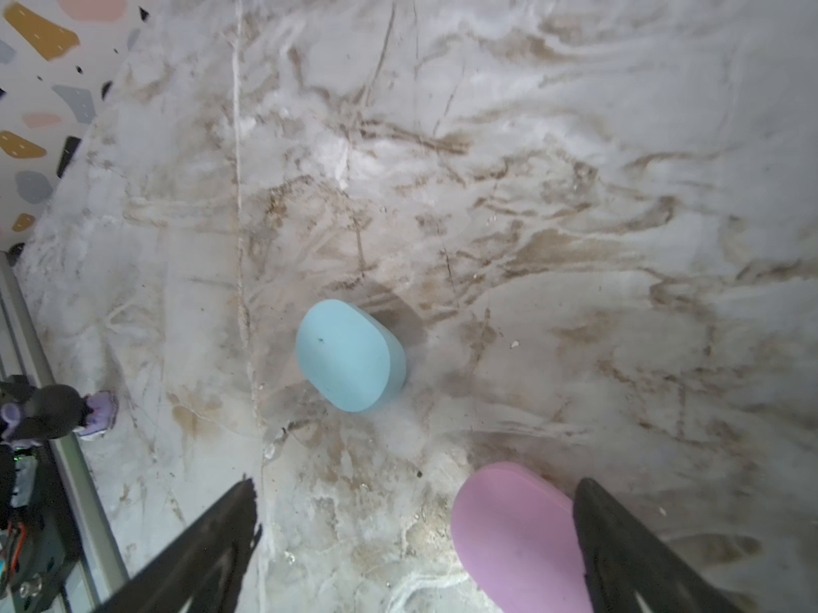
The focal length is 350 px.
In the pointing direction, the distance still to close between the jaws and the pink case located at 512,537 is 15 millimeters.
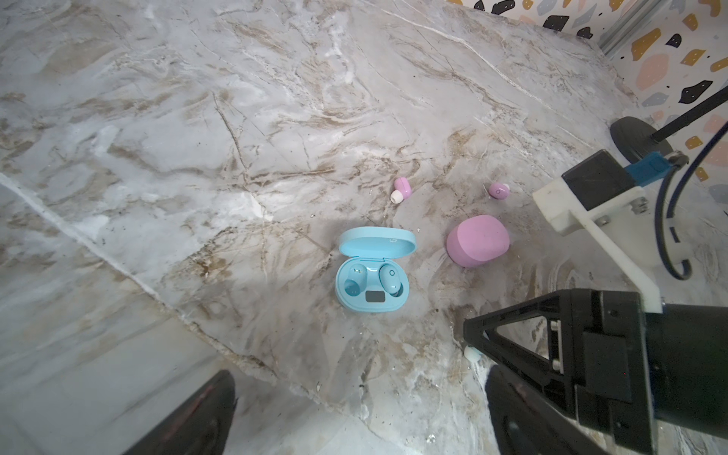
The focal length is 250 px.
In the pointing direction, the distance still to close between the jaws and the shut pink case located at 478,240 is 144 millimeters.
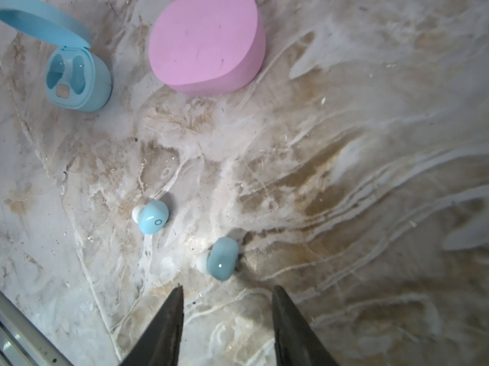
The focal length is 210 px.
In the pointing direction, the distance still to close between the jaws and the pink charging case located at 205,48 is 46 millimeters.
